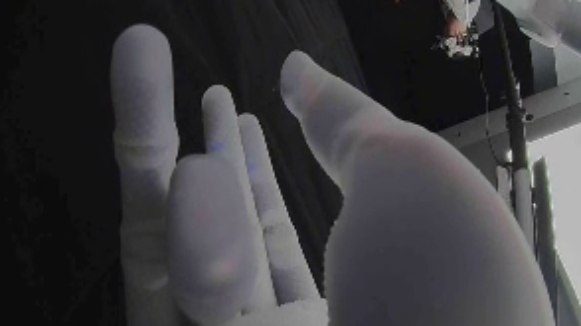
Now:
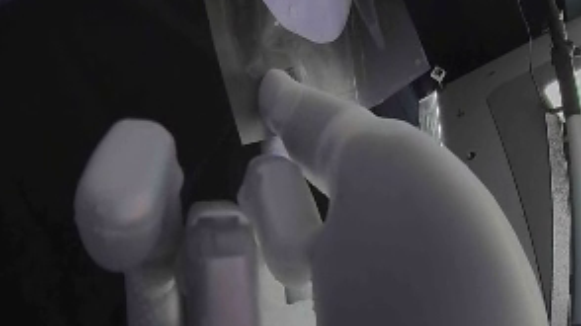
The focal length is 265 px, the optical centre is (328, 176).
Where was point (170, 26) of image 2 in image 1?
[176, 37]
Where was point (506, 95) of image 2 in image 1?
[471, 156]
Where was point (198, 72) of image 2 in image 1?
[195, 85]
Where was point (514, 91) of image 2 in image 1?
[474, 152]
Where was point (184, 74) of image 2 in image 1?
[183, 83]
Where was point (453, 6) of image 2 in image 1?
[429, 68]
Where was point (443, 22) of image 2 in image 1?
[418, 82]
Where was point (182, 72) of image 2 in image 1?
[181, 81]
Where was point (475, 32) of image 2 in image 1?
[447, 95]
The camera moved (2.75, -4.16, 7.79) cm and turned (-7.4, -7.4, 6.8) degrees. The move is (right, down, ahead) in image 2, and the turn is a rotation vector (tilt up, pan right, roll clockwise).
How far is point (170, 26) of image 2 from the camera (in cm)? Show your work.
In image 1: (176, 37)
Lens distortion: too large to triangulate
Depth by eye ~ 65.2 cm
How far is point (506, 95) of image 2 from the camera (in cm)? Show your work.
In image 1: (471, 156)
Lens distortion: too large to triangulate
Depth by eye ~ 206.7 cm
